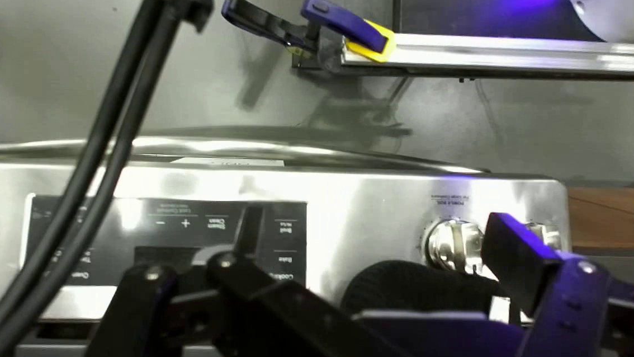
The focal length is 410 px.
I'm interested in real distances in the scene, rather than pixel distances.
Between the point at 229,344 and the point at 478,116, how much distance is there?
51.95 inches

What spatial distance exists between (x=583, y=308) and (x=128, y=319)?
0.329 ft

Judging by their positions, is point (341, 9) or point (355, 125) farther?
point (355, 125)

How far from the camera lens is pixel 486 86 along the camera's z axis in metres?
1.296

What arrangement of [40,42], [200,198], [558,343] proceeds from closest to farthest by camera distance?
1. [558,343]
2. [200,198]
3. [40,42]

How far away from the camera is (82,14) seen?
1.140 metres

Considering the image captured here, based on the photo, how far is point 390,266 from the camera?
0.337 metres

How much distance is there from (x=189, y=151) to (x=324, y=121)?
80.7cm

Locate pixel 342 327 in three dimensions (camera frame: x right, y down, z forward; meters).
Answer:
(0.005, 0.030, 0.083)

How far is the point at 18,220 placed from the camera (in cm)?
35.2

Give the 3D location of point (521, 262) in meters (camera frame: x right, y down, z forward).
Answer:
(0.067, 0.028, 0.138)

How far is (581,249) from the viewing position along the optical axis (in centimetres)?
48.4

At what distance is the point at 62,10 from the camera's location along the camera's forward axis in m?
1.132

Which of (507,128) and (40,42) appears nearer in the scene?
(40,42)

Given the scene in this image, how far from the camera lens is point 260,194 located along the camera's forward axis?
37.7 centimetres

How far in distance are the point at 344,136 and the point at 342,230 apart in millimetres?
891

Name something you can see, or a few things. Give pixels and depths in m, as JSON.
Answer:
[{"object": "black cloth", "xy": [407, 287], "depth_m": 0.327}]

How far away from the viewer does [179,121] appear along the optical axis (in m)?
1.198
